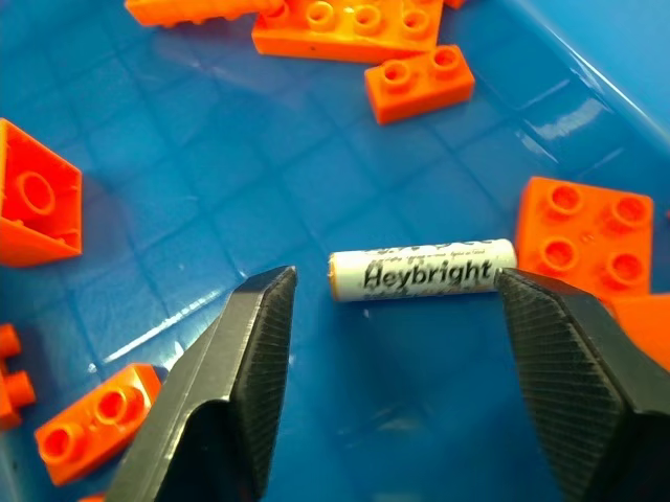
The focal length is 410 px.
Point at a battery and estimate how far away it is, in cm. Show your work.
Pixel: (456, 267)
Endpoints: (329, 278), (516, 263)
Size in the image = sqrt((516 - 329)^2 + (278 - 263)^2) = 188 px
Actual size ≈ 5.0 cm
Depth = focal length * actual size / size in the image = 410 * 5.0 / 188 = 10.9 cm
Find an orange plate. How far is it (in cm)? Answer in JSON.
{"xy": [582, 234], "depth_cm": 10.9}
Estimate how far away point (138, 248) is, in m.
0.13
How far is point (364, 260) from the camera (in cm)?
11.0
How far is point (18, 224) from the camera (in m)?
0.11
